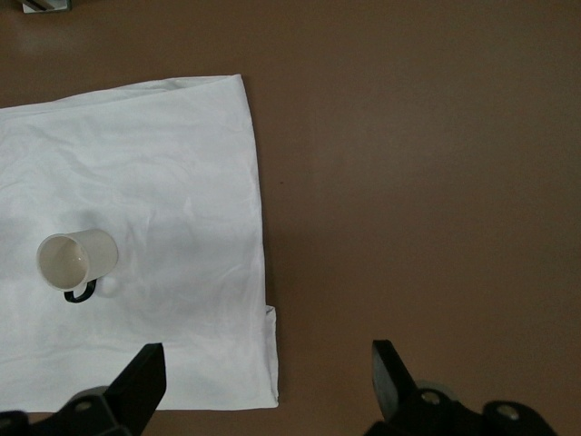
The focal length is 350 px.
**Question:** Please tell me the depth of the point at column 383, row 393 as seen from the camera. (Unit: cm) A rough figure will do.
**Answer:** 13 centimeters

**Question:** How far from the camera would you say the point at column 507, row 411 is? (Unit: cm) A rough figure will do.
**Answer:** 9 centimeters

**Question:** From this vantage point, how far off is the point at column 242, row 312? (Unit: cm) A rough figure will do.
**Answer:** 63 centimeters

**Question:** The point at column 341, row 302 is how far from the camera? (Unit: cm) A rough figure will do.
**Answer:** 63 centimeters

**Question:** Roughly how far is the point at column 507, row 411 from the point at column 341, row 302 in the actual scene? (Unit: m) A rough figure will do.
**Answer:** 0.55 meters

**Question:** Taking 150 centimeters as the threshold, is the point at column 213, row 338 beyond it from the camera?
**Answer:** no

